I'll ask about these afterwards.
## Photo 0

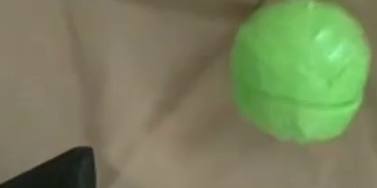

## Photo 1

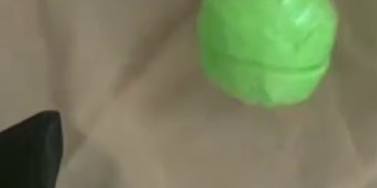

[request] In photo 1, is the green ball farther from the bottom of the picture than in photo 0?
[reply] yes
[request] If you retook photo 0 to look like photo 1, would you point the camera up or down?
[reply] down
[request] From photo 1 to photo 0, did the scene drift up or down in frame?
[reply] down
